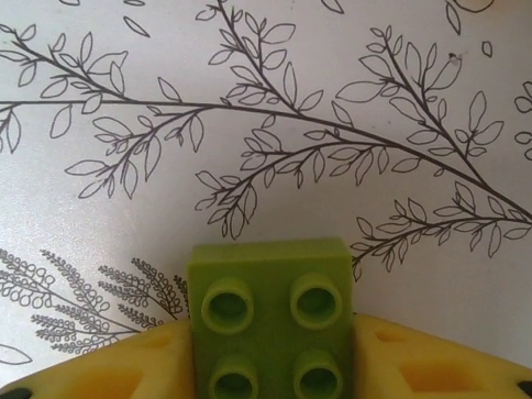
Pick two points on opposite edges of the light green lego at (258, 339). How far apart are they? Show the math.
Physical span ~ 3.1 cm
Edge pixels: (194, 342), (353, 337)
Span in pixels = sqrt((353 - 194)**2 + (342 - 337)**2) = 159 px
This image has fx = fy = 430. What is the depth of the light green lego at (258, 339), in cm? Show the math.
Depth = focal length * physical span / span in pixels = 430 * 3.1 / 159 = 8.4 cm
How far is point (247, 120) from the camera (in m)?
0.085
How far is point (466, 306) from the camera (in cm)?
9.4
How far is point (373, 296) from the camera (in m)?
0.093
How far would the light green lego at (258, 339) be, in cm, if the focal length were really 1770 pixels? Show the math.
Depth = focal length * physical span / span in pixels = 1770 * 3.1 / 159 = 34.5 cm
